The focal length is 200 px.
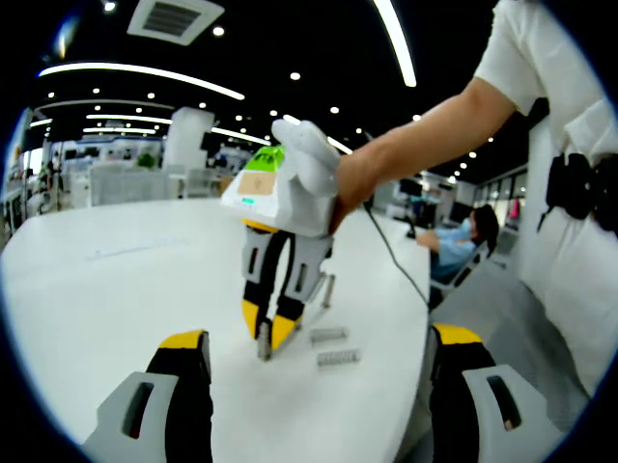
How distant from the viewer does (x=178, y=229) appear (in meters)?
0.527

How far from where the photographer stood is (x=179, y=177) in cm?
234.3

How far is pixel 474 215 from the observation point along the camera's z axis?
0.890 meters

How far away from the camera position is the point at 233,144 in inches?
218.00

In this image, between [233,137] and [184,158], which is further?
[233,137]

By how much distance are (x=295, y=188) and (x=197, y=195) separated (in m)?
3.202

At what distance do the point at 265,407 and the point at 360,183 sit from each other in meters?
0.234

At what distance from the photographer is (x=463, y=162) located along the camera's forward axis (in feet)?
14.895

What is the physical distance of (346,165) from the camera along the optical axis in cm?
18.4

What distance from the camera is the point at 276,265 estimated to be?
20.3cm

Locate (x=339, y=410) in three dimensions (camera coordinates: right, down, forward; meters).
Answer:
(0.023, 0.173, 0.148)

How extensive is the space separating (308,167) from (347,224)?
1.010 meters

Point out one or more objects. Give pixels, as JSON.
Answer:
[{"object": "white short sleeve", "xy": [514, 60]}]

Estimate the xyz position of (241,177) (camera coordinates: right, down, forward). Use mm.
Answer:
(-48, -38, 122)

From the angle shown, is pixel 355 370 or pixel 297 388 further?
pixel 355 370

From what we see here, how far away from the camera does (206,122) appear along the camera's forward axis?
14.593ft

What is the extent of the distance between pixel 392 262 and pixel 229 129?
6596 mm

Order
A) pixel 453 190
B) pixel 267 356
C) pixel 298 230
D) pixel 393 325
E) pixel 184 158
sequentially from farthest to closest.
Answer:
1. pixel 453 190
2. pixel 184 158
3. pixel 393 325
4. pixel 267 356
5. pixel 298 230
